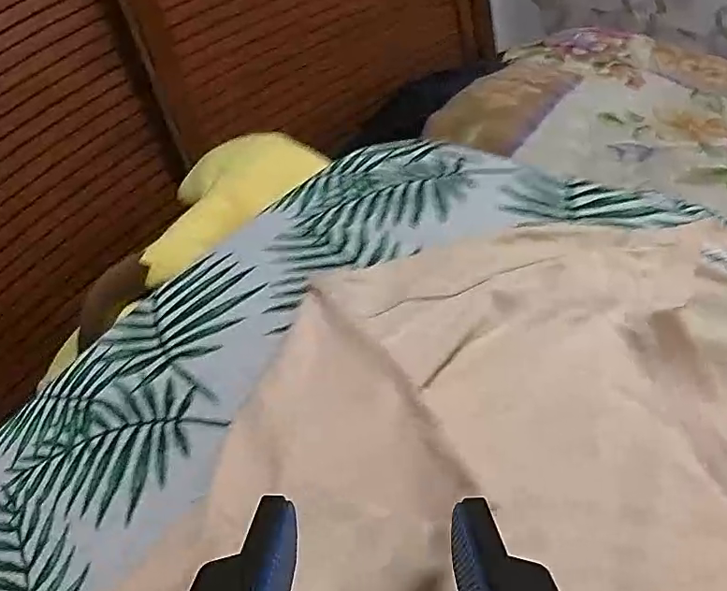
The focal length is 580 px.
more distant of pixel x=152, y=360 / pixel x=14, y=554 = pixel x=152, y=360
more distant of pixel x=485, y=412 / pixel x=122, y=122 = pixel x=122, y=122
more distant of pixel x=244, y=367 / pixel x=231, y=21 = pixel x=231, y=21
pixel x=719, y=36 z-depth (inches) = 57.3
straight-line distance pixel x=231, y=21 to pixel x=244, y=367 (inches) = 26.6
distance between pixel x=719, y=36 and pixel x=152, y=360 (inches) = 75.1
